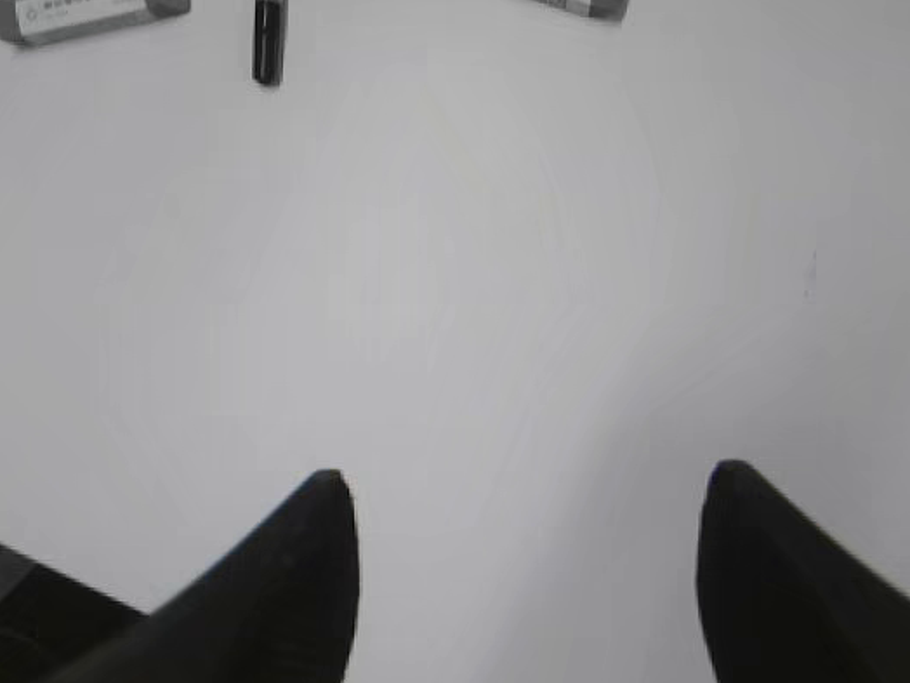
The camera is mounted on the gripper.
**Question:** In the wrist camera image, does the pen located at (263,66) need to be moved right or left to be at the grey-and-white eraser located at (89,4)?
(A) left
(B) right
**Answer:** A

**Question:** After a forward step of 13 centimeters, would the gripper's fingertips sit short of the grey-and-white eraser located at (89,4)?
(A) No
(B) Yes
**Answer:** B

